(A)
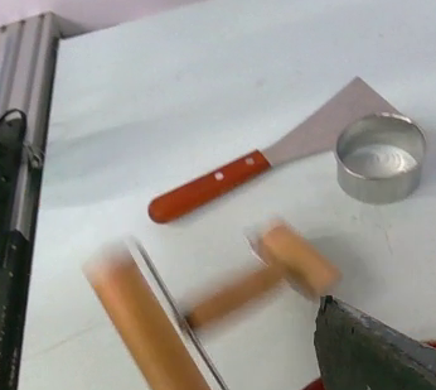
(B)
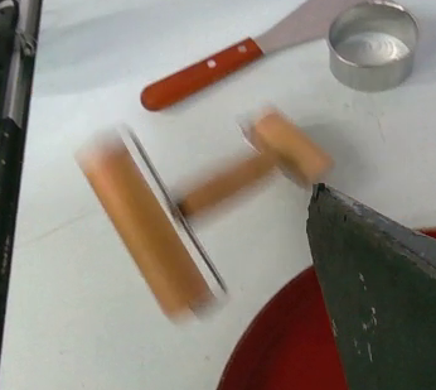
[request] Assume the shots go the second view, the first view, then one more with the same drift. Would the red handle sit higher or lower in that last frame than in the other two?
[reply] lower
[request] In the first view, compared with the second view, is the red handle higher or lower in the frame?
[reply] lower
